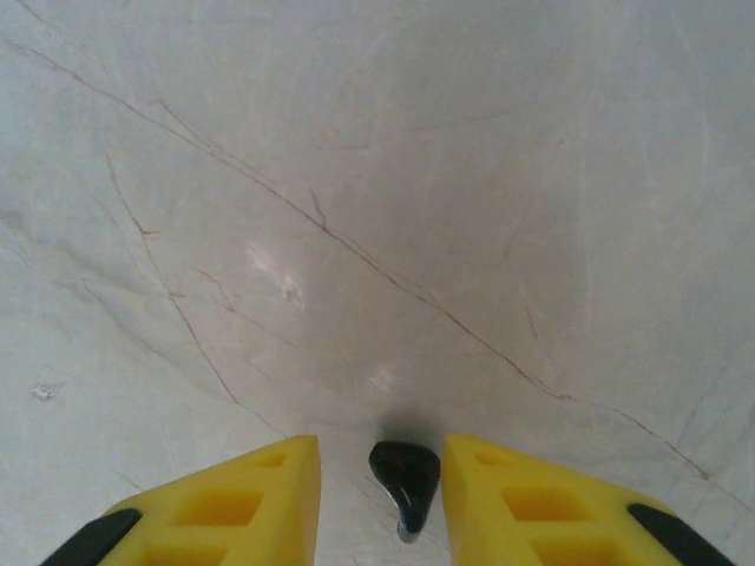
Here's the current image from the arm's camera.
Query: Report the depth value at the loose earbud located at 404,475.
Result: around 98 mm
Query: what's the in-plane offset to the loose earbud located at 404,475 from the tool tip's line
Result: right by 5 mm, then down by 8 mm
